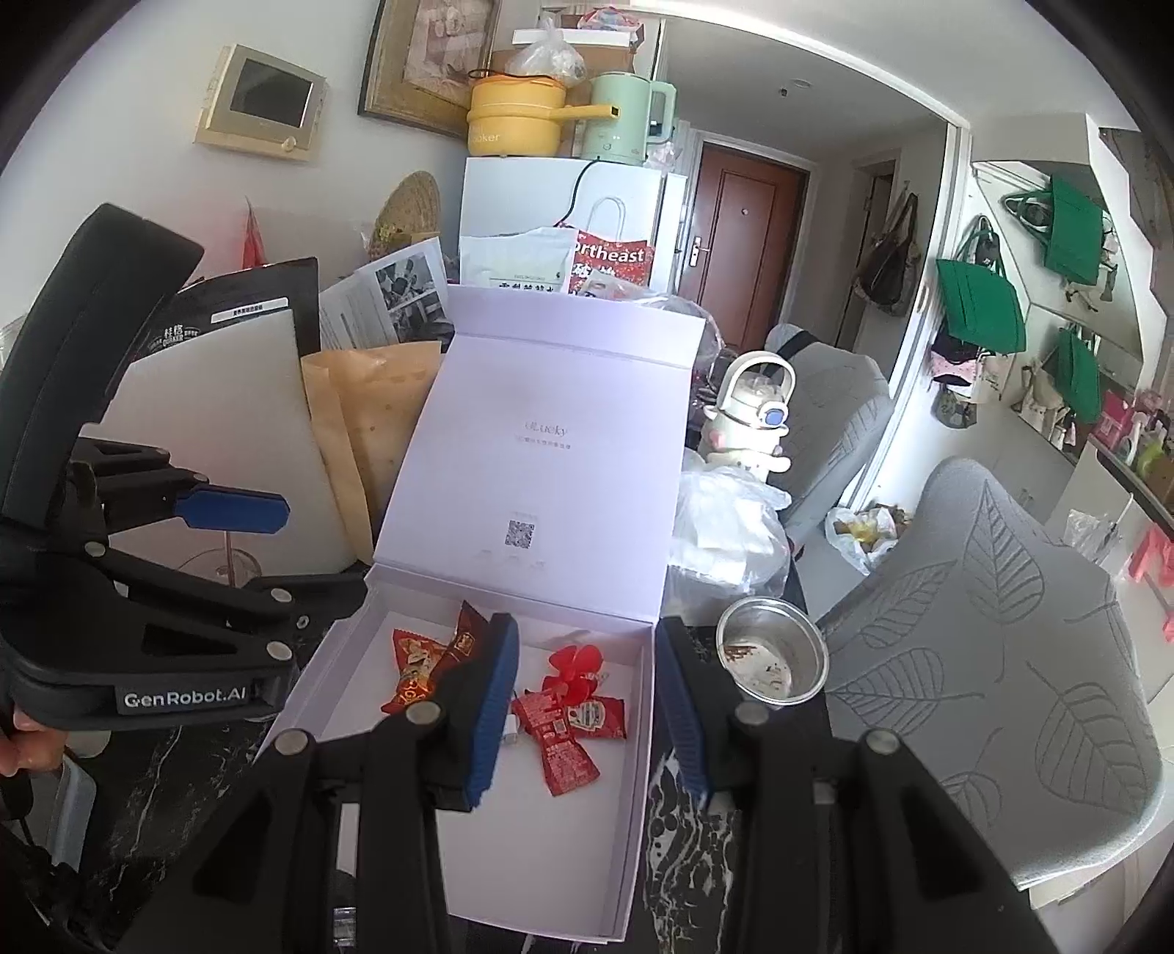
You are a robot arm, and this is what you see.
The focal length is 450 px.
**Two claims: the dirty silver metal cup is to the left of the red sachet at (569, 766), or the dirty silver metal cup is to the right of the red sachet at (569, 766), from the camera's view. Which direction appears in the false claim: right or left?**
left

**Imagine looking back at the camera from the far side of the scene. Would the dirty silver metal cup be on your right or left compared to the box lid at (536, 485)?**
left

